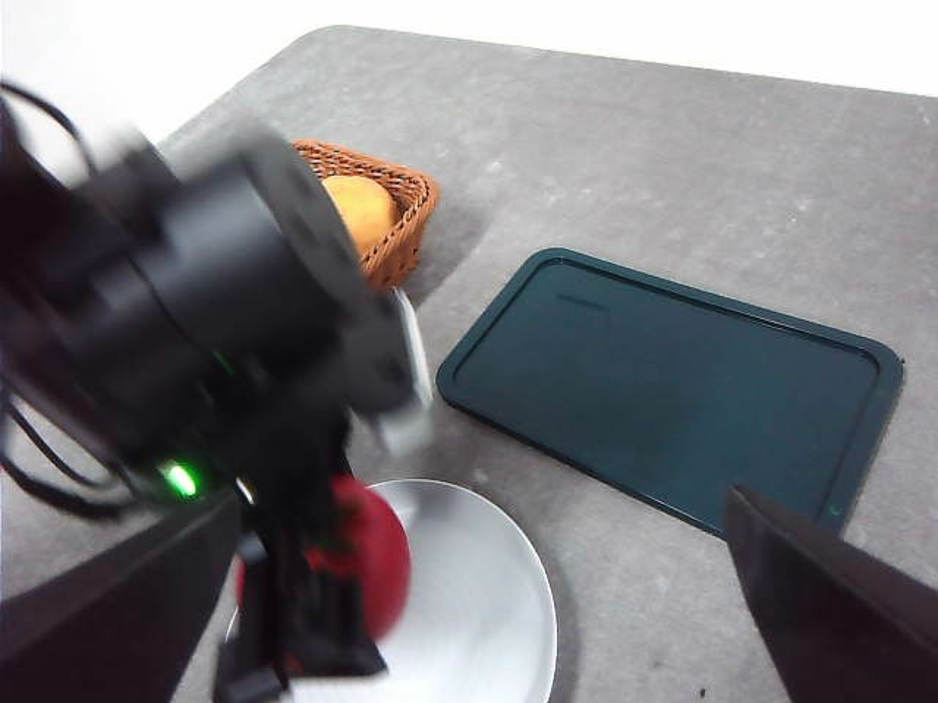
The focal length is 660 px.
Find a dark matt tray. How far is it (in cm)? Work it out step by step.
Pixel: (666, 388)
Endpoints: (463, 339), (872, 460)
Apparent size = √((872 − 463)² + (460 − 339)²) = 427 px
True size ≈ 26.6 cm
Depth = focal length × true size / apparent size = 660 × 26.6 / 427 = 41.1 cm
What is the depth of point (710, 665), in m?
0.327
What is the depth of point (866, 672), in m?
0.083
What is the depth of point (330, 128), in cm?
72.5
